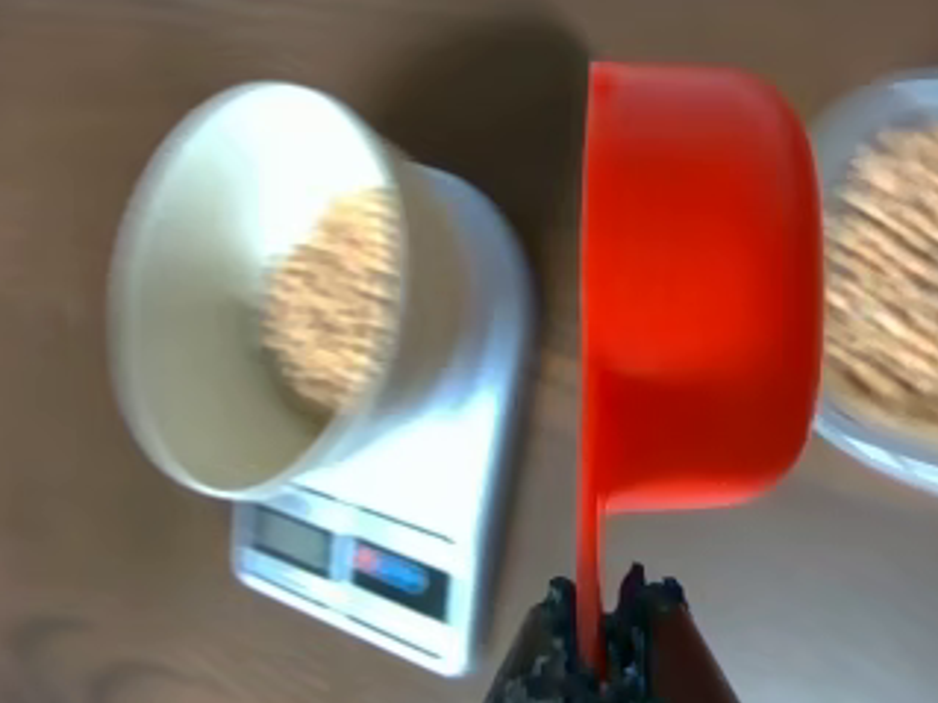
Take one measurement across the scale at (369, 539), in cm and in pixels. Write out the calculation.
Actual span ≈ 20.5 cm
Edges: (333, 623), (510, 235)
Apparent span = sqrt((510 - 333)^2 + (623 - 235)^2) = 426 px
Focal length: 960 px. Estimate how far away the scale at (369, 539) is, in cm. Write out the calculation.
Depth = focal length * actual span / apparent span = 960 * 20.5 / 426 = 46.2 cm
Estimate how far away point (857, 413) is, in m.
0.29
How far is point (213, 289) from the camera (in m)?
0.45
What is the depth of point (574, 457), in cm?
41.2
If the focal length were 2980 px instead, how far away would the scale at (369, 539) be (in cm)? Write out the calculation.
Depth = focal length * actual span / apparent span = 2980 * 20.5 / 426 = 143.4 cm
